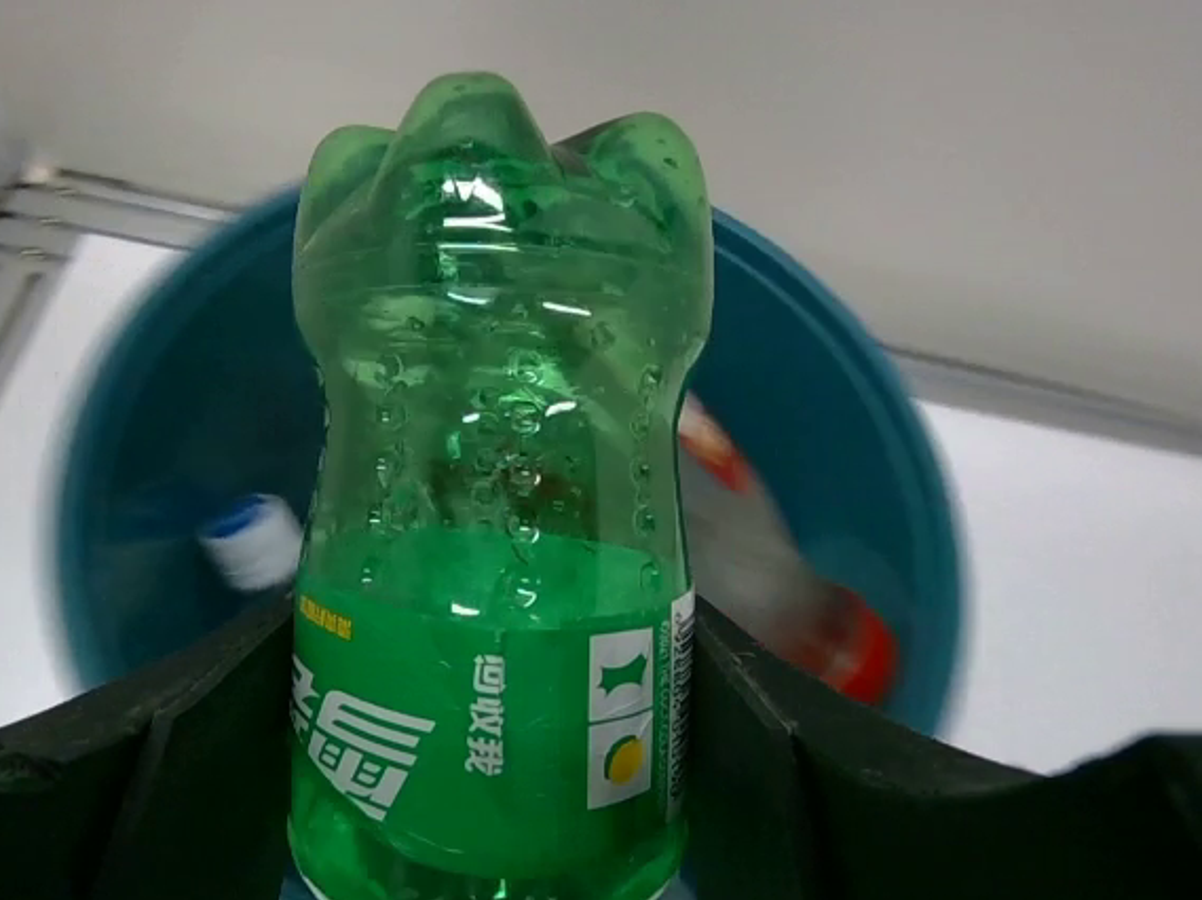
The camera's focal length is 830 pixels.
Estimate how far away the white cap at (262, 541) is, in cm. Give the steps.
Physical size ≈ 3.5 cm
Edge pixels: (217, 572), (297, 519)
Size in the image = √((297 - 217)² + (572 - 519)²) = 96 px
Distance = focal length × physical size / size in the image = 830 × 3.5 / 96 = 30.3 cm
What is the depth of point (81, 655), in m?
0.191
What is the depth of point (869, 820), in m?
0.060
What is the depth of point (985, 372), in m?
0.634
